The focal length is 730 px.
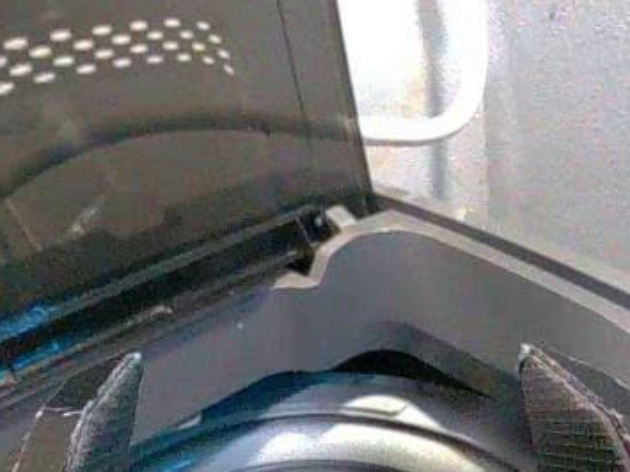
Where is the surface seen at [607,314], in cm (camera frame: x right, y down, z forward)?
(13.5, 3.7, 34.8)

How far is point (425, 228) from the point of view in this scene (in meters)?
0.44

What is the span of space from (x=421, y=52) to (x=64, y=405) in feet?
2.24

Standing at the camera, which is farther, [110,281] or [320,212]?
[320,212]

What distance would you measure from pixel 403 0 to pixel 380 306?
0.35 metres

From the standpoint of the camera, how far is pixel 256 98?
42.1 centimetres

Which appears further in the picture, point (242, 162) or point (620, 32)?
point (620, 32)

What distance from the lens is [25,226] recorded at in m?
0.36

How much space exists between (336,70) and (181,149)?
0.360ft

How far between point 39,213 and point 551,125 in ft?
1.85

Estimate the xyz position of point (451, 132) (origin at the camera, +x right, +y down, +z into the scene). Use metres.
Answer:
(0.101, -0.077, 0.558)

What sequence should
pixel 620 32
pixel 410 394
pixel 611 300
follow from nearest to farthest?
pixel 611 300 → pixel 410 394 → pixel 620 32

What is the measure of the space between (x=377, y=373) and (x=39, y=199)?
0.815ft

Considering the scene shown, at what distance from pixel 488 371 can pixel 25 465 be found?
387 millimetres

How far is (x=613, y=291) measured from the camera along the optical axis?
352 millimetres

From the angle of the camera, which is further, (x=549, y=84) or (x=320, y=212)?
(x=549, y=84)

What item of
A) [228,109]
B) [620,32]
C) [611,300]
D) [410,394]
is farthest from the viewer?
[620,32]

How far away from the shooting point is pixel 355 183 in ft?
1.55

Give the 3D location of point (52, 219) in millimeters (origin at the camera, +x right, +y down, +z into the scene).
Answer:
(-139, -9, 369)

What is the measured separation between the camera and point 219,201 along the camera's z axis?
1.395 feet

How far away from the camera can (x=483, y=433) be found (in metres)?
0.46

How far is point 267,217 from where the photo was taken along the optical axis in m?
0.45

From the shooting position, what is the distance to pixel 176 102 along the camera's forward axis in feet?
1.29
